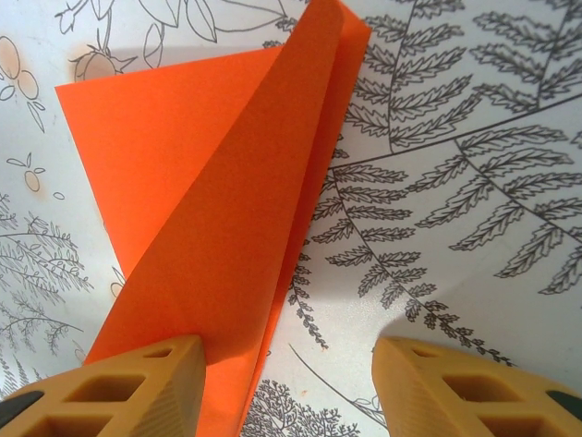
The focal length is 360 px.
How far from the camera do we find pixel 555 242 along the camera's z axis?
6.4 cm

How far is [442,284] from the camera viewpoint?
0.252 feet

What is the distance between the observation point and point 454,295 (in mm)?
76

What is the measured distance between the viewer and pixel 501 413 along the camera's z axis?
0.059 metres

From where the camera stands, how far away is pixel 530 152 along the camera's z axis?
6.1 centimetres

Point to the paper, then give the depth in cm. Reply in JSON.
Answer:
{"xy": [209, 202], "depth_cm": 7.8}

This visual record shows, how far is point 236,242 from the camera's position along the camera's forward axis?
81 millimetres

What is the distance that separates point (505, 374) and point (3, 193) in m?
0.181

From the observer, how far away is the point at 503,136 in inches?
2.43

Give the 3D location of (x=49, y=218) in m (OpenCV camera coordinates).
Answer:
(-0.093, 0.000, 0.138)

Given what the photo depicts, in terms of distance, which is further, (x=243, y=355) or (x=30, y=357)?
(x=30, y=357)

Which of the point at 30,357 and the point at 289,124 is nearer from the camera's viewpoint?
the point at 289,124

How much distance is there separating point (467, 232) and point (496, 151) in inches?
0.64

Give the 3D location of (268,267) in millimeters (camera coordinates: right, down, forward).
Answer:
(-5, 11, 83)

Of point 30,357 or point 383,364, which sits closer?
point 383,364

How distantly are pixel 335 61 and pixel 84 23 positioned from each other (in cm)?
7.1

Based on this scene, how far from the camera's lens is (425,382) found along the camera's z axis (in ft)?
0.222
